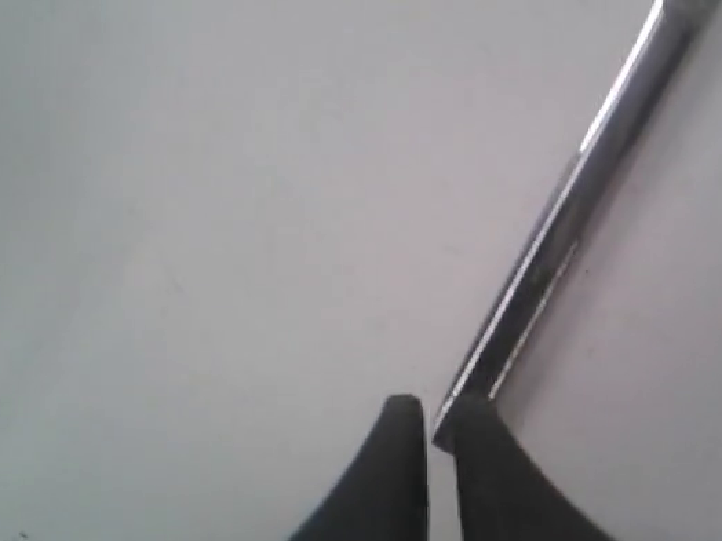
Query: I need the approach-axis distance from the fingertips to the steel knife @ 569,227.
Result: 55 mm.
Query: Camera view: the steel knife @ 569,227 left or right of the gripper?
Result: Right.
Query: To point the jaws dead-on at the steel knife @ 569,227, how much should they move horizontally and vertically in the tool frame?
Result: Right: 34 mm and up: 33 mm.
